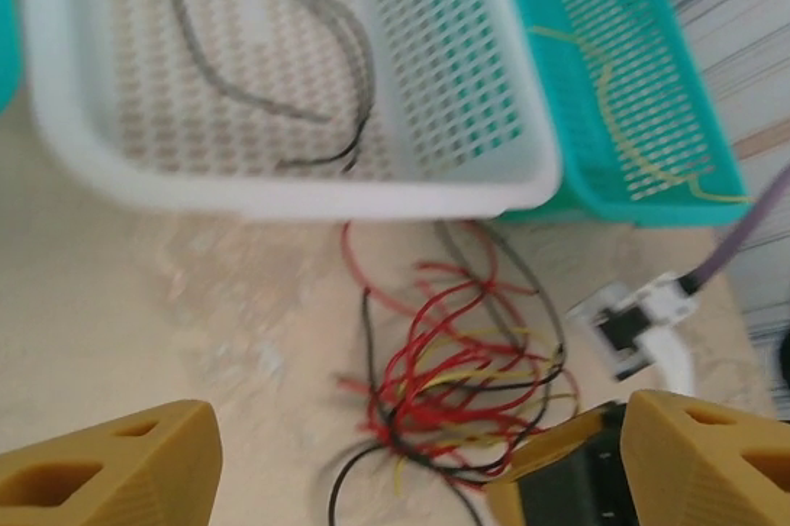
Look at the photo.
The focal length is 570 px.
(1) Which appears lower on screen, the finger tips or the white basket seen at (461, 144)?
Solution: the finger tips
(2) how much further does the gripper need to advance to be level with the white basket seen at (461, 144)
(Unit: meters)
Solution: 0.291 m
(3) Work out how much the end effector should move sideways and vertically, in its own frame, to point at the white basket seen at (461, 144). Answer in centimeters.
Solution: 3.0 cm to the right, 5.2 cm down
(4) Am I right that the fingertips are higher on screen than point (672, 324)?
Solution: no
